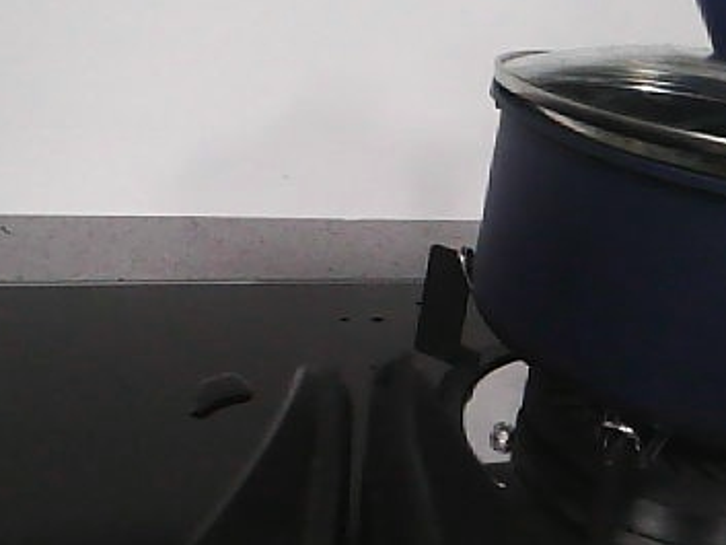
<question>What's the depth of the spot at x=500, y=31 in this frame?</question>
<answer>599 millimetres.</answer>
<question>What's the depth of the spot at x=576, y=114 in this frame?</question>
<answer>299 millimetres.</answer>
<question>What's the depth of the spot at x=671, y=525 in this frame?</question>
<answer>342 millimetres.</answer>
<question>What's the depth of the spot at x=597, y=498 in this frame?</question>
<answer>348 millimetres.</answer>
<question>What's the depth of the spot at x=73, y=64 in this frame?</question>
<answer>532 millimetres.</answer>
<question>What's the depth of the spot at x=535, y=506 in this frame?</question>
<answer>364 millimetres.</answer>
